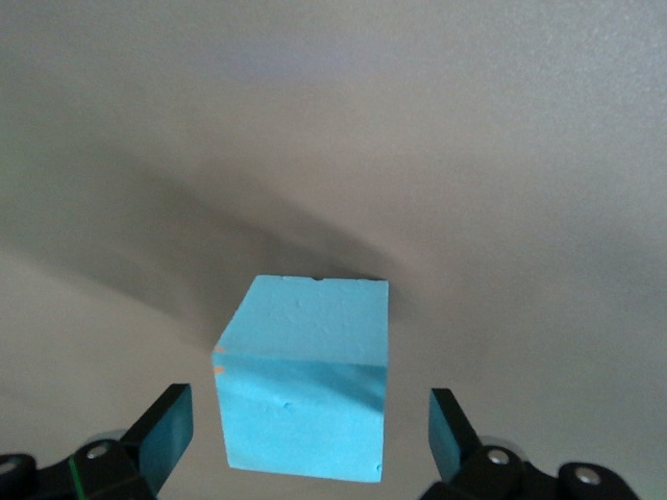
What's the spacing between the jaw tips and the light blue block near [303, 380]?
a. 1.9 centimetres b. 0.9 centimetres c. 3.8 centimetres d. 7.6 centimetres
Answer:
c
